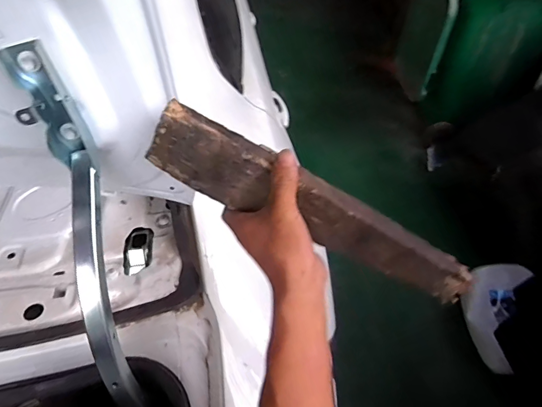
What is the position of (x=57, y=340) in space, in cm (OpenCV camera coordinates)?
(-26.1, 16.8, 46.6)

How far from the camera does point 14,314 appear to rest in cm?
48.1

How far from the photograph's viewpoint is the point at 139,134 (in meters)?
0.403

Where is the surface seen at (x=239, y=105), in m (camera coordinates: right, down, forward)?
(-0.067, -0.203, 0.802)

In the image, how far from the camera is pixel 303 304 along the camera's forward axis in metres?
0.331

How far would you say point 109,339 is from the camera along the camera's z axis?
35.7 centimetres

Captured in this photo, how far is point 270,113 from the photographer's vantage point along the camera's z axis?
3.469 ft

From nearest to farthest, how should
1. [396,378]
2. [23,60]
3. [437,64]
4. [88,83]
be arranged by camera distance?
[23,60]
[88,83]
[396,378]
[437,64]

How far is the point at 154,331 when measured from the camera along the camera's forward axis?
19.69 inches

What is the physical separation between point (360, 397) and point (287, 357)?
1.319 metres

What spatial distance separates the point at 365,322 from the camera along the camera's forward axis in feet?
4.983

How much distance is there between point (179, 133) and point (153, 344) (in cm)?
28.9

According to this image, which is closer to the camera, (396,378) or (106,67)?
(106,67)

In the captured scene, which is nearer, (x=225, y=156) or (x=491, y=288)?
(x=225, y=156)

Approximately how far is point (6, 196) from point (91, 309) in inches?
16.04

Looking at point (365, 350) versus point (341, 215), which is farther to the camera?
point (365, 350)

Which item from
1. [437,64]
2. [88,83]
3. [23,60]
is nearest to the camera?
[23,60]

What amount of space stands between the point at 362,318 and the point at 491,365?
50.7cm

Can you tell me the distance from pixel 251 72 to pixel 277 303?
0.839 meters

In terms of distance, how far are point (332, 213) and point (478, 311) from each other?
1448 mm

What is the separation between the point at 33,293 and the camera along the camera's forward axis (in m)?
0.500

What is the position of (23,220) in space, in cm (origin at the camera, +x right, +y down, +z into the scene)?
(-38.4, 2.7, 59.0)

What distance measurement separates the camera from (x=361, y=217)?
0.390 meters
